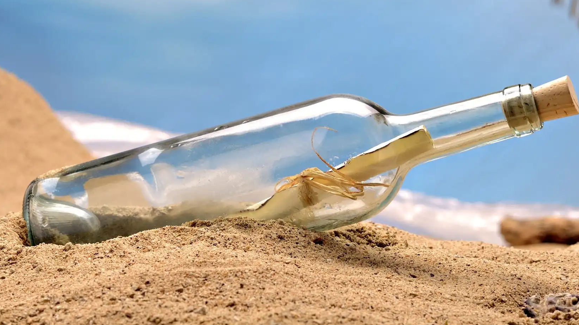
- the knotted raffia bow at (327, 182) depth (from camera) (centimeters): 52.3
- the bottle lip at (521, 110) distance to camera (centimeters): 50.3
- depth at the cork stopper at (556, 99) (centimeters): 50.1
